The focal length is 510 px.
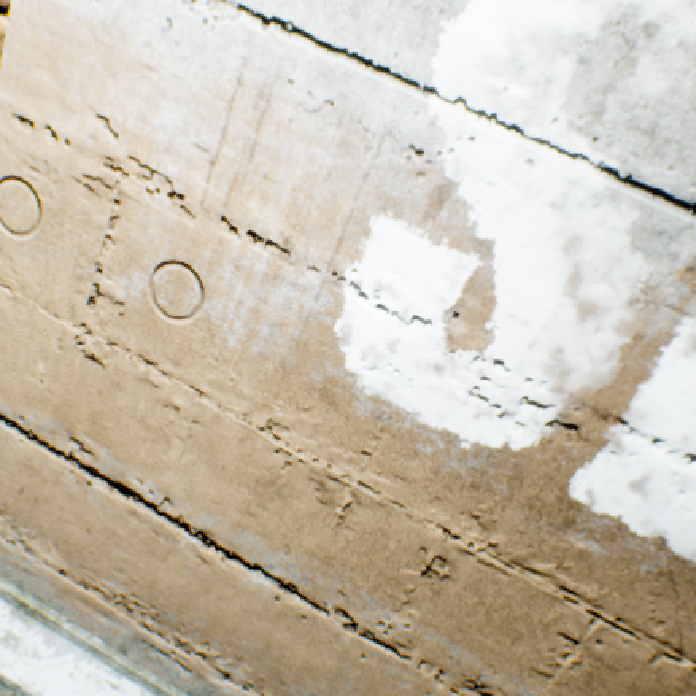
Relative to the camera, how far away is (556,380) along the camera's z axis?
0.83 m

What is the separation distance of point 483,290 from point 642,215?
0.26 metres

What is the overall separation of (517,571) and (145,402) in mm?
803

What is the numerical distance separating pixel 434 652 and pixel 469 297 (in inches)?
28.8

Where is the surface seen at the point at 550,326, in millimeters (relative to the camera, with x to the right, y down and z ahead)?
(330, -36, 807)

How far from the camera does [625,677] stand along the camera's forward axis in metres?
0.94

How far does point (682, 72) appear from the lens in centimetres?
66

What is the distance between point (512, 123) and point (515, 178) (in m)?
0.08

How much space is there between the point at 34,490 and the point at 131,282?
600 mm

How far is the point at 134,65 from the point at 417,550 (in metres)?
1.02

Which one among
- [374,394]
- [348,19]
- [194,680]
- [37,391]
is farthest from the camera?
[194,680]

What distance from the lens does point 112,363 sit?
108 cm

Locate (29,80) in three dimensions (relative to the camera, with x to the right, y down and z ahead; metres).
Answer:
(-0.59, -0.50, 0.95)

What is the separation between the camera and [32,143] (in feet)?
3.25

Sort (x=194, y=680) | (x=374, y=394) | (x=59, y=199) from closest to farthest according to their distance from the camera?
(x=374, y=394), (x=59, y=199), (x=194, y=680)

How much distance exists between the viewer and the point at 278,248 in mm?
905

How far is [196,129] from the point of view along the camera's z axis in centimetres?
89

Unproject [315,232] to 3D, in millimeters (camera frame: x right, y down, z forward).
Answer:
(-54, -201, 877)

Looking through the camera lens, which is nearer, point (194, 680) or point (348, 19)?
point (348, 19)

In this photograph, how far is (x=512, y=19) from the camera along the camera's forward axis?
70cm

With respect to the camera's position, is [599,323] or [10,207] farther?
[10,207]

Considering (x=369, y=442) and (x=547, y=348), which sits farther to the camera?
(x=369, y=442)

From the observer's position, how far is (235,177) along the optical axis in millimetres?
891
